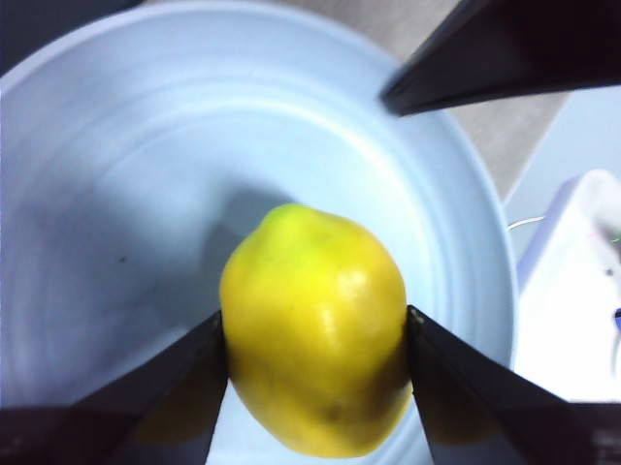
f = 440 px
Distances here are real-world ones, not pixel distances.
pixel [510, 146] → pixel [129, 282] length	0.306 meters
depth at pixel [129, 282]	0.171 meters
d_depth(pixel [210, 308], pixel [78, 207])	0.035 meters
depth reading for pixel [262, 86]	0.171 meters
